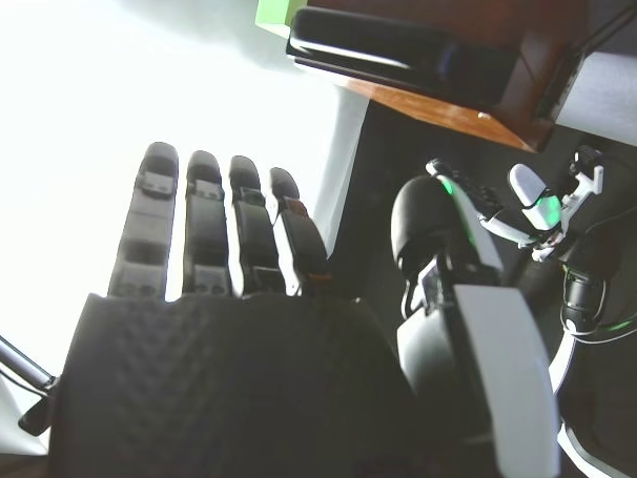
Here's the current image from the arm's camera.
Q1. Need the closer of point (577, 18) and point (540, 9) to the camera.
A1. Point (540, 9).

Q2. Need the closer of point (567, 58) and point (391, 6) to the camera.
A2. Point (391, 6).

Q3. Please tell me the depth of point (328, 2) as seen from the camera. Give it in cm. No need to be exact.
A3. 18 cm.

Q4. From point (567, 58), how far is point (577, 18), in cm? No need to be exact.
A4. 2 cm.

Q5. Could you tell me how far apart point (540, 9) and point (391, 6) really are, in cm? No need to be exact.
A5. 7 cm.

